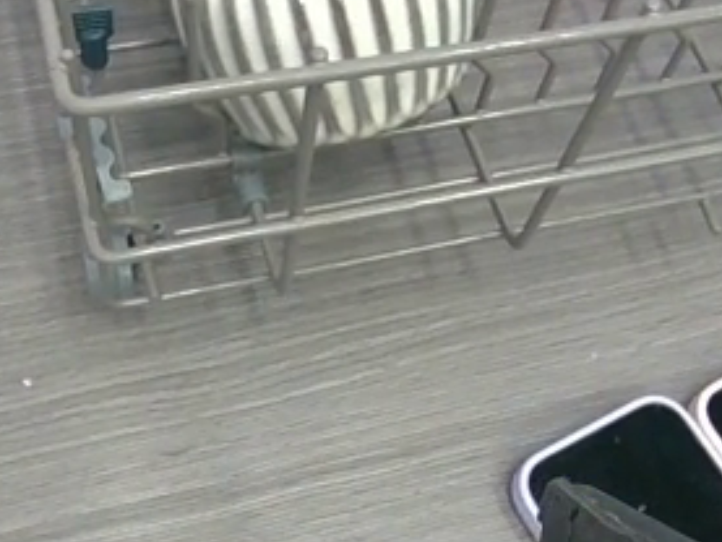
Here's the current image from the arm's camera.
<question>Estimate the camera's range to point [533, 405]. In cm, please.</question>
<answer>Depth: 39.4cm.</answer>
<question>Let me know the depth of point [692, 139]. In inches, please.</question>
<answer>Point [692, 139] sits about 18.1in away.</answer>
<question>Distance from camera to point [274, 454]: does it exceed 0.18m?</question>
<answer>yes</answer>
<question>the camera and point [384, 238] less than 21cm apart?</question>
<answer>no</answer>
